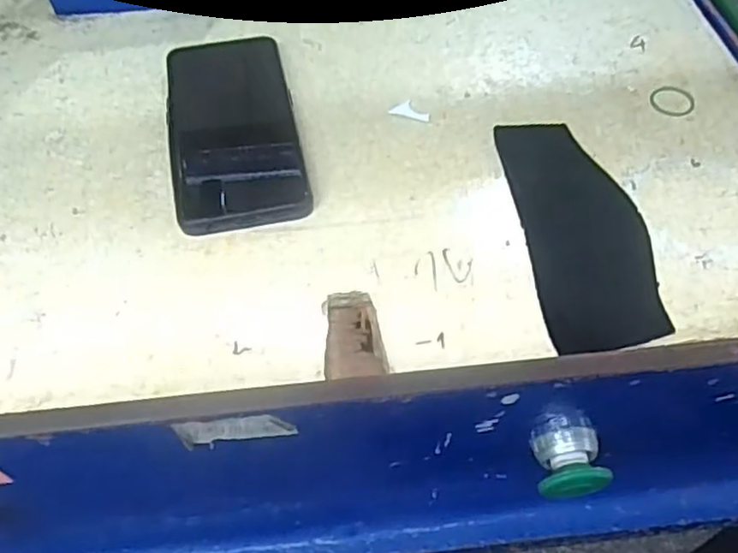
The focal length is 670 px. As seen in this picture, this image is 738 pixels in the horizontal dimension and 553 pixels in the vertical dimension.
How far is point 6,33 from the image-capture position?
1.606ft

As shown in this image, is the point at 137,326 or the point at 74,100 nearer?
the point at 137,326

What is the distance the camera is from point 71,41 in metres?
0.479

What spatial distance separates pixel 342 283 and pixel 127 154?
6.55 inches

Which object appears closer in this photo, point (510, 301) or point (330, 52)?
point (510, 301)

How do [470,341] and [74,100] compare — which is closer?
[470,341]

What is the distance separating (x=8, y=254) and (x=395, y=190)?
218 millimetres

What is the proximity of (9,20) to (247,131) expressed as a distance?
9.44 inches

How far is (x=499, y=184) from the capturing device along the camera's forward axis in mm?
391

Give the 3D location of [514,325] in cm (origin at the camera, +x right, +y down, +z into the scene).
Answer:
(7.3, 2.5, 33.5)

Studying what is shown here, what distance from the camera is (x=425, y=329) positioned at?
0.334m

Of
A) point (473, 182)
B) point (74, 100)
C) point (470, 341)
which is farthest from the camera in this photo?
point (74, 100)

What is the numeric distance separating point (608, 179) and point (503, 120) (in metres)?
0.076

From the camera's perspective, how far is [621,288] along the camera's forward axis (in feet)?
1.132

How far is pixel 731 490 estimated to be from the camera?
1.532 feet

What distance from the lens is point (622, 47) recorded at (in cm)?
46.8

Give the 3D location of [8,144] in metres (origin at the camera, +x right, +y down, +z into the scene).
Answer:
(-0.227, -0.083, 0.419)

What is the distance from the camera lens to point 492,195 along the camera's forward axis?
1.268 ft

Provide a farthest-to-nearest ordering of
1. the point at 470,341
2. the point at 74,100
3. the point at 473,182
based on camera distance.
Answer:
the point at 74,100, the point at 473,182, the point at 470,341

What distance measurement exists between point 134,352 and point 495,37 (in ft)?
1.078

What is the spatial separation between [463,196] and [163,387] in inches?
7.71

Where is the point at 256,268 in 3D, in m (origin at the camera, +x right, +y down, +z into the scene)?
(-0.060, -0.004, 0.357)

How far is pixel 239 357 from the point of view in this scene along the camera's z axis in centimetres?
32.6
